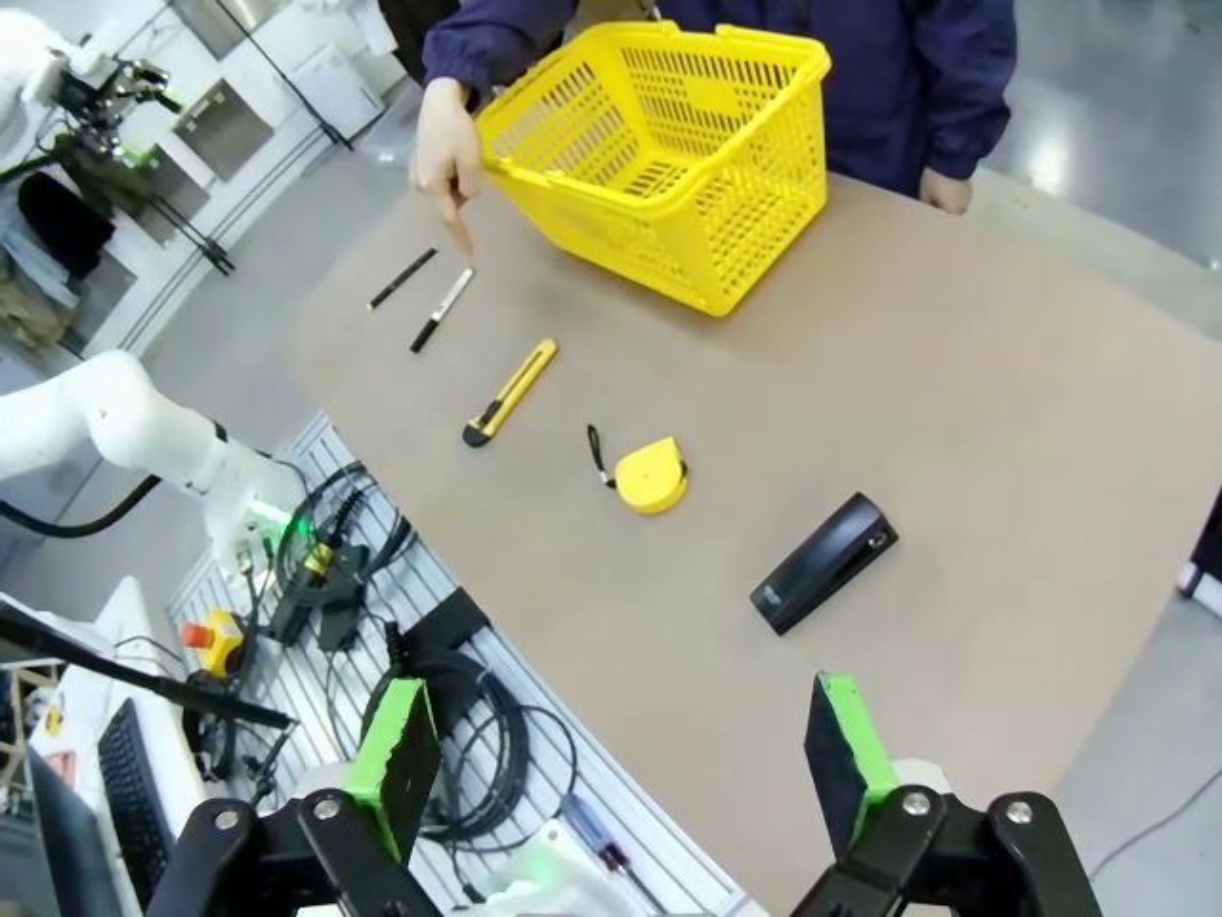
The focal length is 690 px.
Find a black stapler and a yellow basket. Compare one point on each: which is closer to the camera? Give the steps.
Black stapler: at (854, 533), depth ≈ 46.5 cm
Yellow basket: at (659, 148), depth ≈ 82.1 cm
Compare the depths: 46.5 < 82.1
Answer: black stapler
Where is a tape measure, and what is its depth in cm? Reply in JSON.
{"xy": [652, 476], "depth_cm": 59.1}
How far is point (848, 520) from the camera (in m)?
0.471
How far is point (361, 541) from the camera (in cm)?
94.5
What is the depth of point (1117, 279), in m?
1.384
